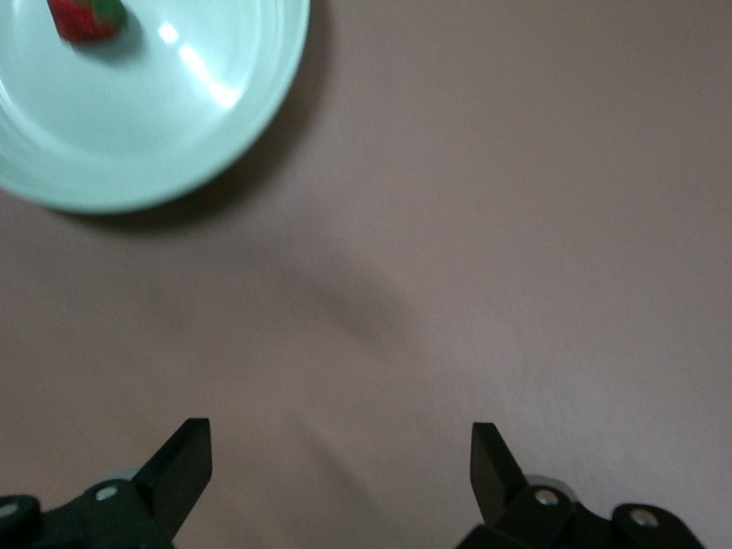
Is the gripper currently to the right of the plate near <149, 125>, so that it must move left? Yes
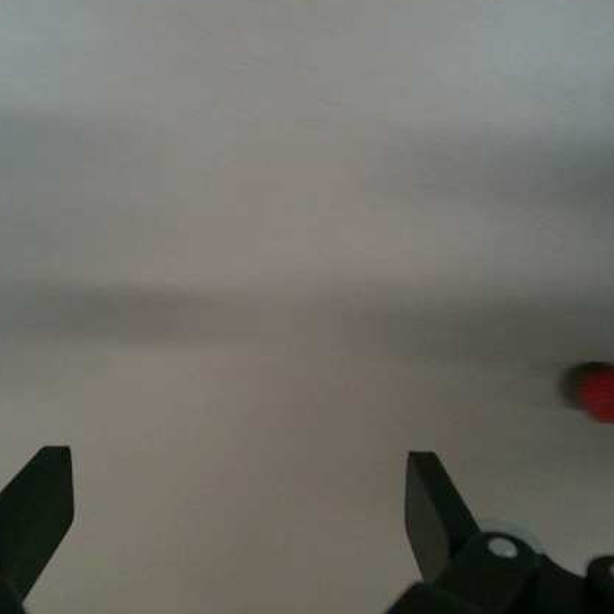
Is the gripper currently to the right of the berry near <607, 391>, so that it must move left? No
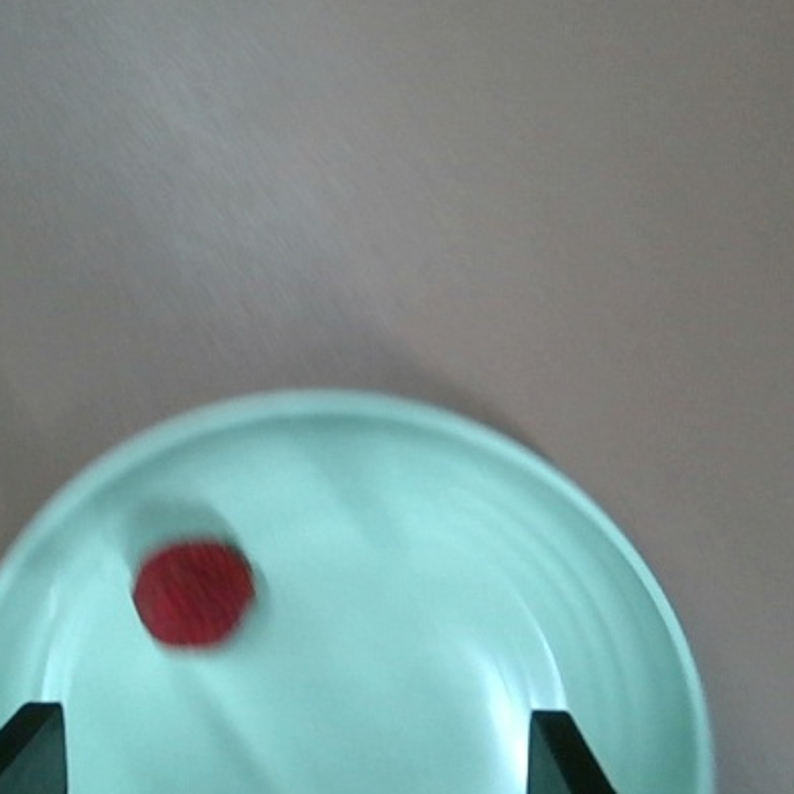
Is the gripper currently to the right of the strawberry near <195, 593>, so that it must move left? Yes
